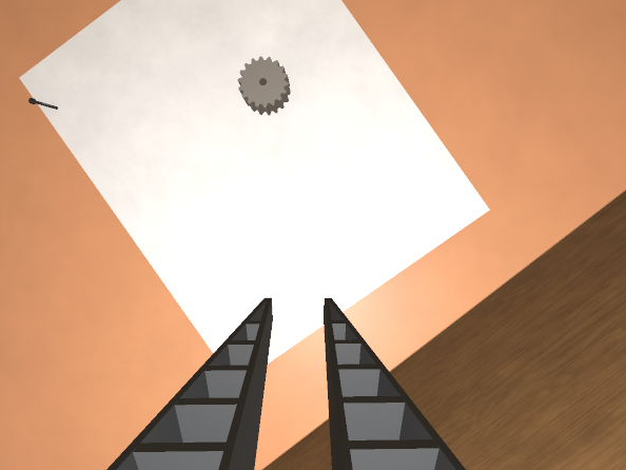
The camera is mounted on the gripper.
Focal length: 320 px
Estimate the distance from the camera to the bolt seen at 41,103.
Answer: 320 millimeters
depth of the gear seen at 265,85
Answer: 296 millimeters
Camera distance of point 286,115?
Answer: 317 millimeters
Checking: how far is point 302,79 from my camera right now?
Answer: 316 millimeters
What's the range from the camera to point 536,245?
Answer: 314 millimeters
